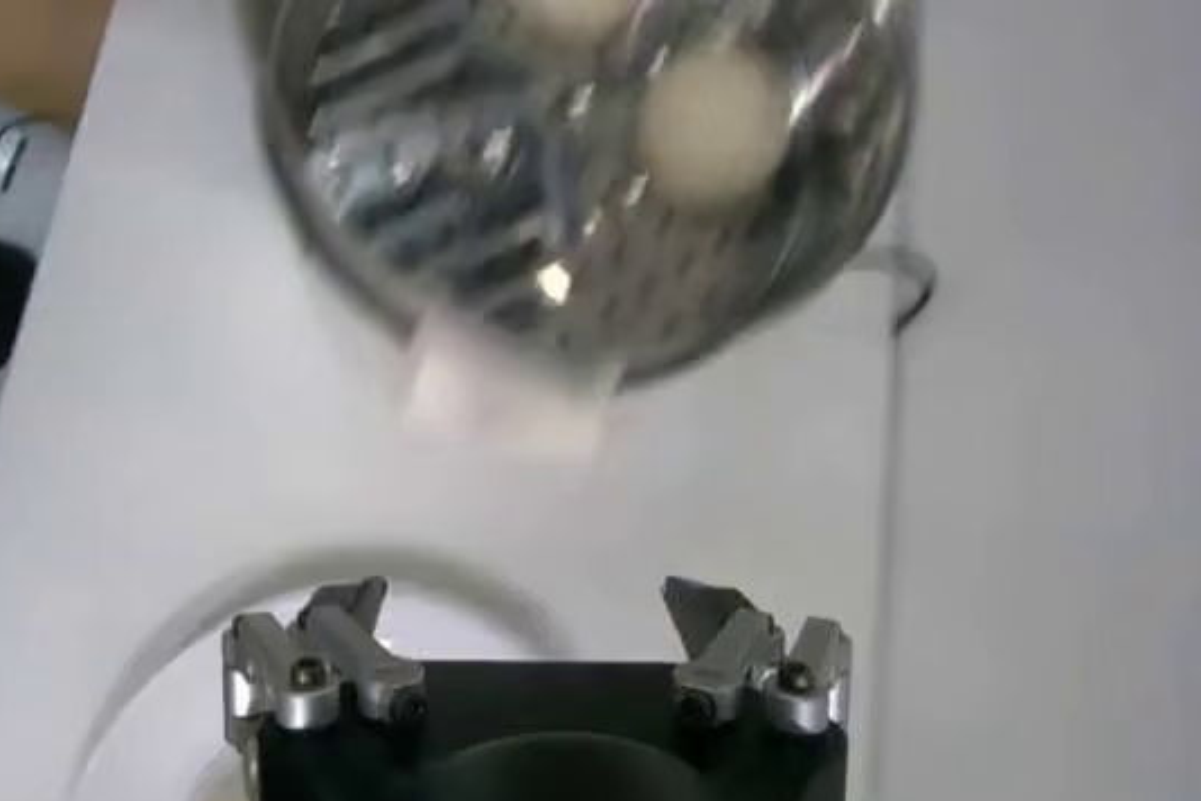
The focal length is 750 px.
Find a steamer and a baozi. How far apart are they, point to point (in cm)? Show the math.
Steamer: at (441, 205), depth ≈ 35.4 cm
Baozi: at (709, 124), depth ≈ 34.9 cm
Difference in the image plane ≈ 13.1 cm
Depth difference = 35.4 − 34.9 = 0.5 cm
Straight-line distance = √(difference in the image plane² + depth difference²) = √(13.1² + 0.5²) = 13.1 cm
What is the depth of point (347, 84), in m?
0.353
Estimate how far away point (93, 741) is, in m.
0.421
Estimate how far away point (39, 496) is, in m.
0.437
